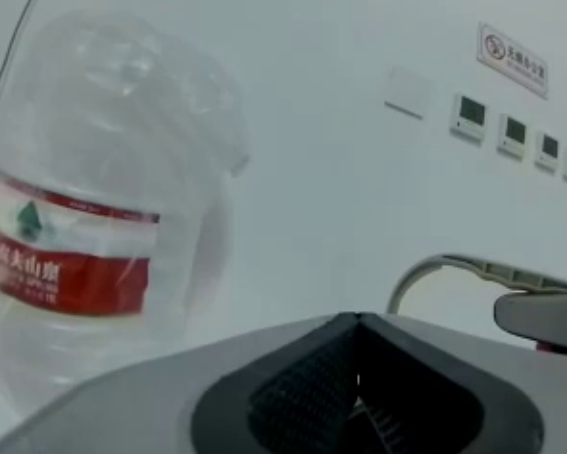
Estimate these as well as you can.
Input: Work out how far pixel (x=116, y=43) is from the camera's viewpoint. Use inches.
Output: about 7.7 in
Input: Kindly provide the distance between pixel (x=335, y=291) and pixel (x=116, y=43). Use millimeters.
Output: about 438 mm
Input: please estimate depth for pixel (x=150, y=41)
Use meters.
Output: about 0.214 m
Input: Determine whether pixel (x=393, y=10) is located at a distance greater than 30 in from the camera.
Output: nope
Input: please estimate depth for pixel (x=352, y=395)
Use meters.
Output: about 0.105 m
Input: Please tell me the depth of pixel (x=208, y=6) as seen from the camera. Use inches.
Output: about 16.7 in
